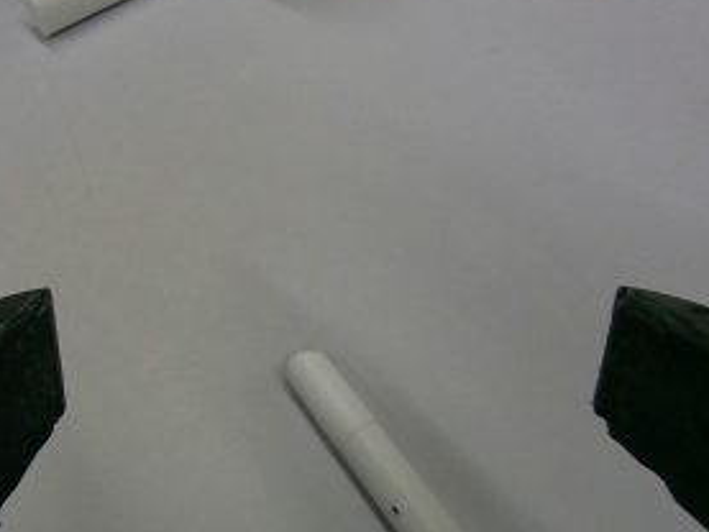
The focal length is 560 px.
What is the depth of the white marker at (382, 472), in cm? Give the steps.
Actual size ≈ 1.1 cm
Edges: (367, 484), (404, 456)
Apparent size = √((404 - 367)² + (484 - 456)²) = 46 px
Depth = focal length · actual size / apparent size = 560 · 1.1 / 46 = 13.4 cm
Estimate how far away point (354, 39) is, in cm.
24.4
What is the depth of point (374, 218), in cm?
19.1
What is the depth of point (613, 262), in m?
0.173
